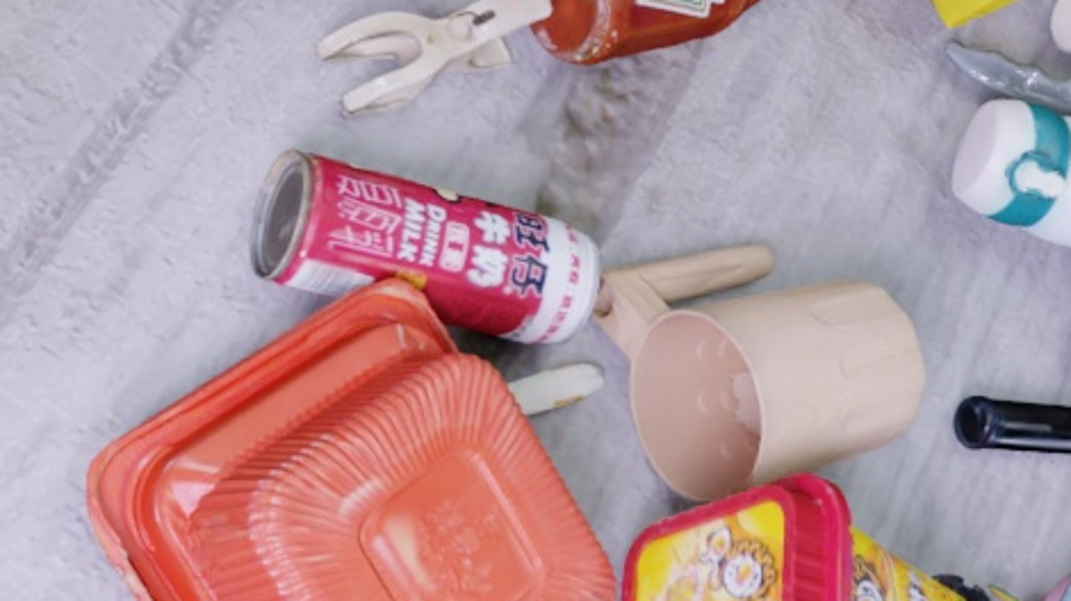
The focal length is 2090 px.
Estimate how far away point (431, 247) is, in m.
0.818
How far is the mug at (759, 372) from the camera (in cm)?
91.7
